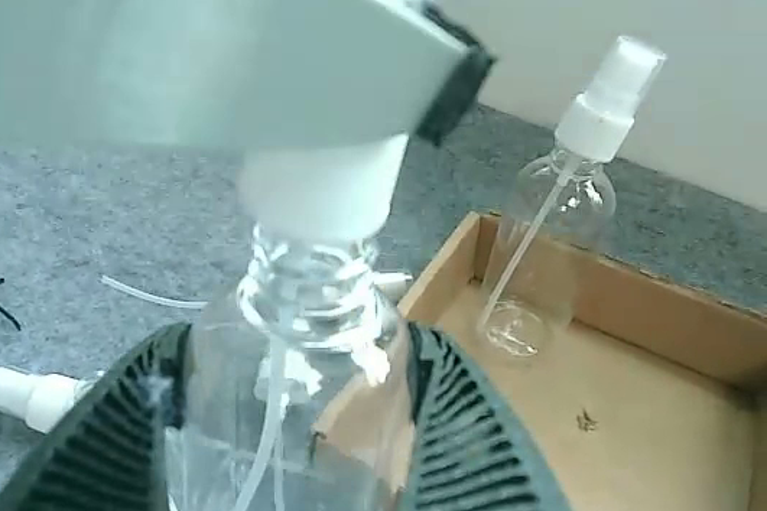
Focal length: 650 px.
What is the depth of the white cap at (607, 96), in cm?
22.5
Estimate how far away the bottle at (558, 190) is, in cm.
25.1
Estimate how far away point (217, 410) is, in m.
0.108
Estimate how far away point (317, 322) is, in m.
0.104
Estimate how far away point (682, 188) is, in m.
0.424
